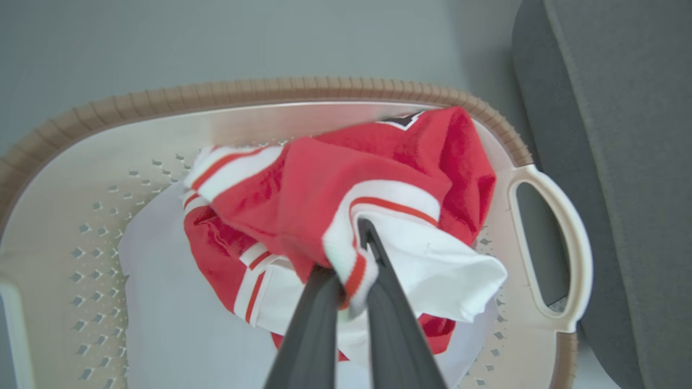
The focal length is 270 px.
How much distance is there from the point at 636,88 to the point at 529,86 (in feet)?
0.399

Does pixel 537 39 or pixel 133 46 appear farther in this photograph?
pixel 537 39

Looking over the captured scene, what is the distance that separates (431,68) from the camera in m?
0.371

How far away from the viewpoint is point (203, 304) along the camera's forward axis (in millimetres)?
192

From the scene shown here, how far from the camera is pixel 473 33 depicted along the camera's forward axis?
407 mm

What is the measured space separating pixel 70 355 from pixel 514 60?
0.509m

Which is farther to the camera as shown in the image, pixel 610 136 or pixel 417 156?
pixel 610 136

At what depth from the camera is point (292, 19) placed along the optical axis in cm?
31.6

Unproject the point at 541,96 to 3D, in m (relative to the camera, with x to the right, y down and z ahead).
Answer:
(0.243, -0.136, 0.322)

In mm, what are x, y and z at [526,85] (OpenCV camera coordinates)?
(237, -159, 342)

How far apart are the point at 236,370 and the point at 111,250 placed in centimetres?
12.0

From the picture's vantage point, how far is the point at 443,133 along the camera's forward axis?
178 millimetres

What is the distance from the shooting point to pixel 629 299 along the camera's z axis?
0.264 m

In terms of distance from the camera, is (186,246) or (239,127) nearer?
(239,127)

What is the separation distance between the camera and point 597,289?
30.3cm

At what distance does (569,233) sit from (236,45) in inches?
13.93

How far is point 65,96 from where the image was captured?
234 millimetres

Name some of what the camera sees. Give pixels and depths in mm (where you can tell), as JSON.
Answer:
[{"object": "basket", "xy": [271, 89], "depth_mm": 145}, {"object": "clothing", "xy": [324, 183]}, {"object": "plain white cloth", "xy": [161, 302], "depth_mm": 180}]
